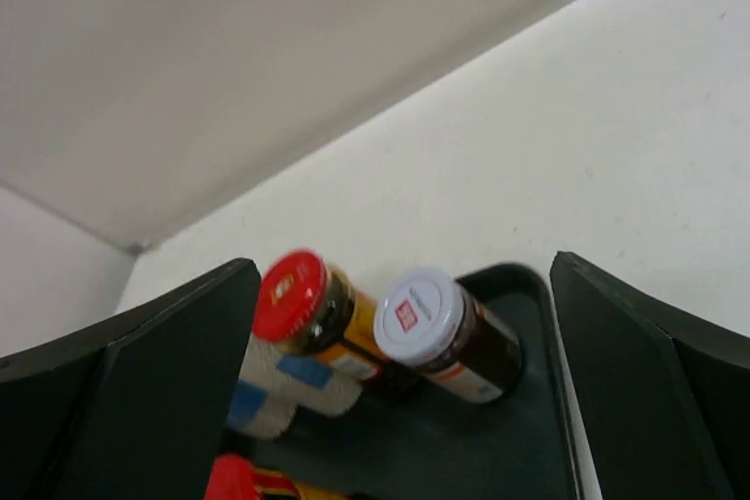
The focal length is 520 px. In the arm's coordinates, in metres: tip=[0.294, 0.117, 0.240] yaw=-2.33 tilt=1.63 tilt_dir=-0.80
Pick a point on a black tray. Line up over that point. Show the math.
Black tray: pixel (431, 451)
Where the gripper would land: (649, 464)
Gap right in the picture ≈ -0.143 m
Gap up in the picture ≈ 0.034 m
Picture right, in the arm's axes = (cos(yaw), sin(yaw)) = (cos(-2.33), sin(-2.33)) = (-0.688, -0.725)
Picture up, in the arm's axes = (-sin(yaw), cos(yaw)) = (0.725, -0.688)
Move = gap right × picture right + gap up × picture up = -0.143 × (-0.688, -0.725) + 0.034 × (0.725, -0.688) = (0.123, 0.080) m
Target = tip + move = (0.294, 0.117) + (0.123, 0.080) = (0.417, 0.197) m
Length of the move = √(0.123² + 0.080²) = 0.147 m
Lined up to begin with (within 0.02 m)? 0.147 ≥ 0.02, so no
